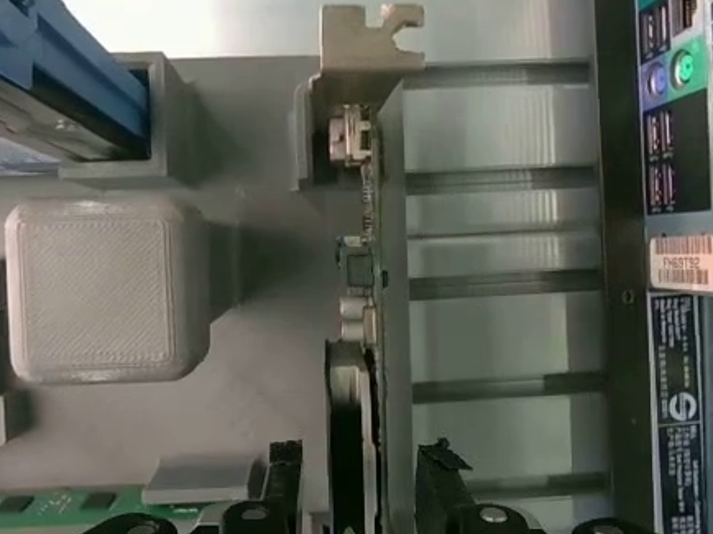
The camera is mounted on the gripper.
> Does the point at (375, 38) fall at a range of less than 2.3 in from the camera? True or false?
False.
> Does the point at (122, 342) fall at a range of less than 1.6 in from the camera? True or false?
False.
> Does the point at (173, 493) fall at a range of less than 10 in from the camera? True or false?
True.
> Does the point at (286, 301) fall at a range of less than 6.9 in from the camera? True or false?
False.
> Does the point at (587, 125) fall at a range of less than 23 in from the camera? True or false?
True.
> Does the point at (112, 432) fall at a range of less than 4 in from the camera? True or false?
False.
